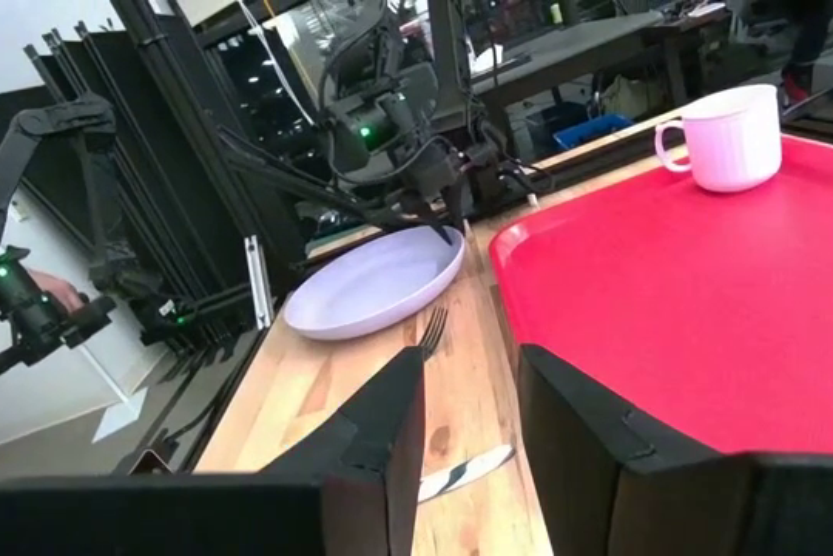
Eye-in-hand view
Looking at this image, would you say the tray located at (x=718, y=300) sits more than 30cm from the gripper's fingertips in a direct line? Reply YES or NO.
Answer:
YES
Imagine someone sliding the fork located at (x=437, y=318) over to the tray located at (x=718, y=300). Right or left, in the image?
Answer:
right
